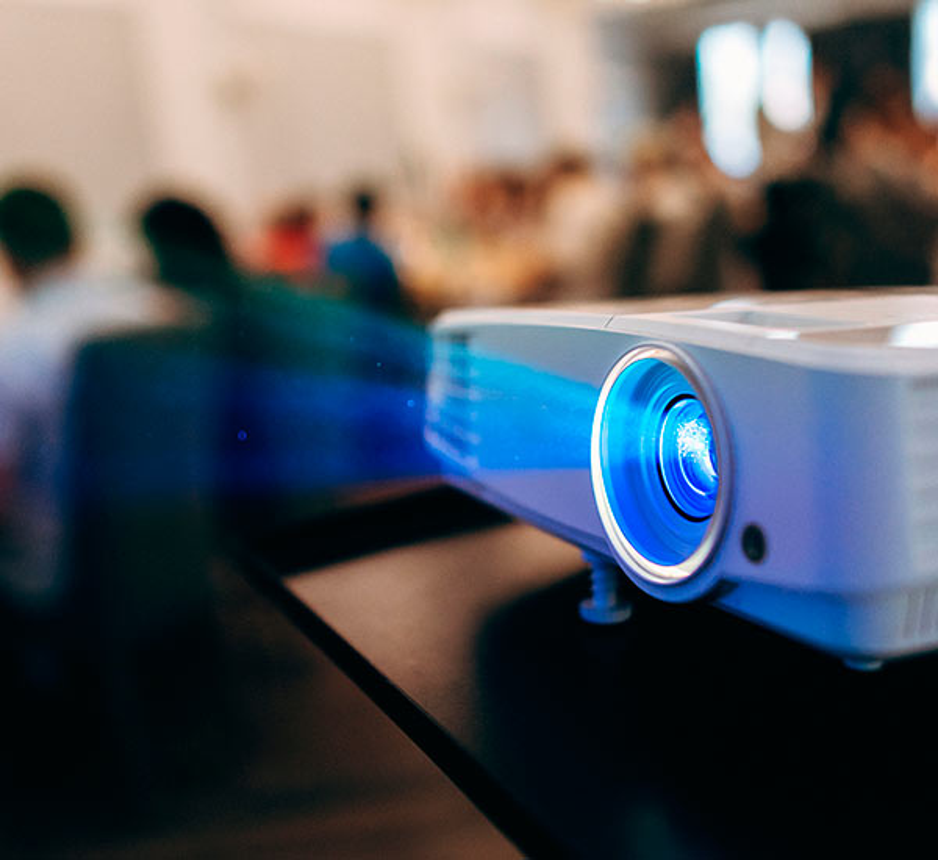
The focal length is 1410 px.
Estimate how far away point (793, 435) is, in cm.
40.8
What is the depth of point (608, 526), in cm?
47.8
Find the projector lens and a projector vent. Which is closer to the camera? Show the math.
Projector lens: at (660, 468), depth ≈ 48.6 cm
Projector vent: at (454, 399), depth ≈ 58.4 cm
Depths: 48.6 < 58.4
Answer: projector lens
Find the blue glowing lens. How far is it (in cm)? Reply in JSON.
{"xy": [688, 458], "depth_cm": 47.7}
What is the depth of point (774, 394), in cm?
41.1
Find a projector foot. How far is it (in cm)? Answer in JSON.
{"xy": [604, 594], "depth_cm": 51.9}
